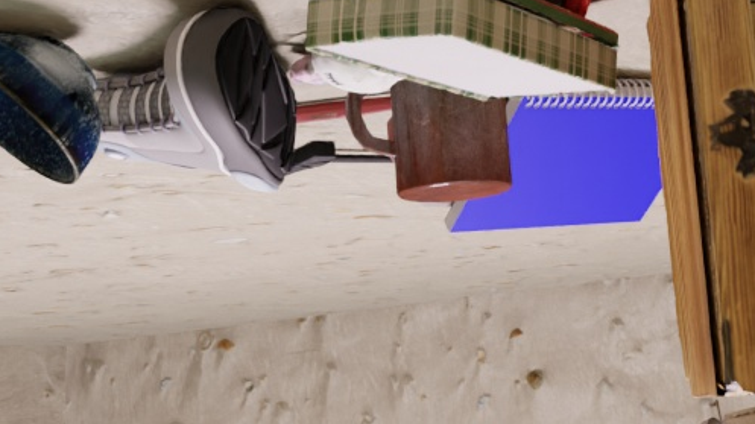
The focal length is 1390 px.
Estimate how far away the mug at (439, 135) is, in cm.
104.5
